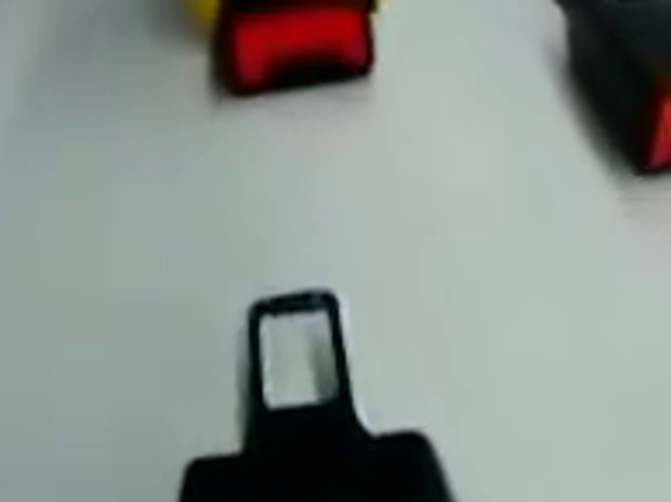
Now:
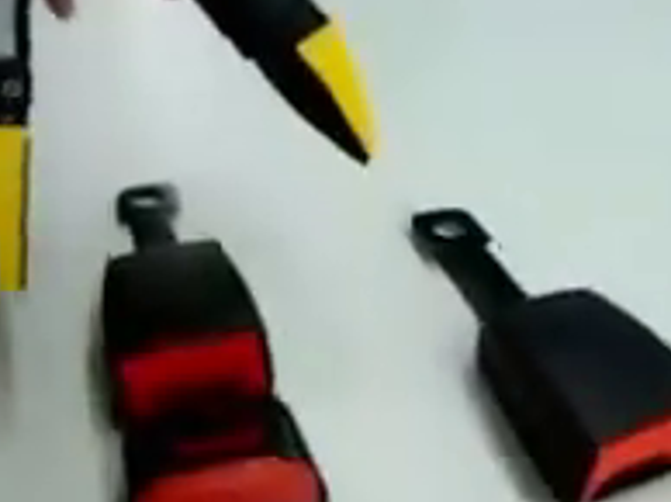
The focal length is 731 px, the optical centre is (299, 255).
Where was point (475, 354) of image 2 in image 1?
[566, 50]
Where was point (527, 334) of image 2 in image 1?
[609, 18]
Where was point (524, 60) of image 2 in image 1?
out of view
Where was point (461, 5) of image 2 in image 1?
out of view
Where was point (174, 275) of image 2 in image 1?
out of view
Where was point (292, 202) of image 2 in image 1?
out of view
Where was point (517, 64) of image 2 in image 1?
out of view
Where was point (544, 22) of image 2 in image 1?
out of view
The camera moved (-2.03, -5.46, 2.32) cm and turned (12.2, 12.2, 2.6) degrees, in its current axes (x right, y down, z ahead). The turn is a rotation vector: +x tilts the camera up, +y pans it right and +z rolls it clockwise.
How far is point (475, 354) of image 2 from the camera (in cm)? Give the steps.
Same point in image 1: (566, 50)
Lens distortion: too large to triangulate
Depth by eye: about 23.5 cm
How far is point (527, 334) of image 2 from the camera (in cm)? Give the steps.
Same point in image 1: (609, 18)
Lens distortion: too large to triangulate
Depth by eye: about 21.2 cm
